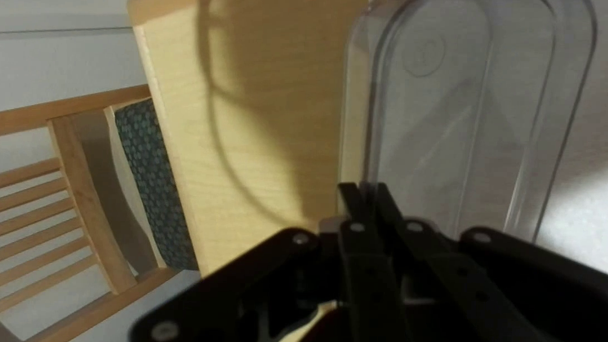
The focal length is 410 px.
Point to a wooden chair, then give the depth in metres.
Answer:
(78, 194), 0.877 metres

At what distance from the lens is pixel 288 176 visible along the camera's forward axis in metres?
0.30

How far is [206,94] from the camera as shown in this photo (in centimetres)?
31.1

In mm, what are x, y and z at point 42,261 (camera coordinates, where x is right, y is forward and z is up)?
(-550, 839, -190)

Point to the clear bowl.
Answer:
(434, 116)

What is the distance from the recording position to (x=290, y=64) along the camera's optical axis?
268 mm

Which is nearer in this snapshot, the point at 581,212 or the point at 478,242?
the point at 478,242

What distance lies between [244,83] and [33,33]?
2.716ft

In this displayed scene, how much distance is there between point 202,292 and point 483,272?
0.07m

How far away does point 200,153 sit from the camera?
0.33 metres

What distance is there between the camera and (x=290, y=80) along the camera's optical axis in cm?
27.2

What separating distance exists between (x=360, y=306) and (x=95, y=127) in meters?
0.97

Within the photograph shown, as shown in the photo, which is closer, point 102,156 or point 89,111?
point 89,111

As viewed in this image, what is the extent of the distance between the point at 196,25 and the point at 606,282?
281 millimetres

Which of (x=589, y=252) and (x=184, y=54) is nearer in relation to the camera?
(x=589, y=252)

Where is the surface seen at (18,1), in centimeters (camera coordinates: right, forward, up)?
(-60.8, 85.1, 36.0)

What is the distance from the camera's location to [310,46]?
0.846 feet

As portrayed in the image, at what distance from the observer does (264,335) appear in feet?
0.35

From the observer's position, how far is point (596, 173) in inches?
8.01
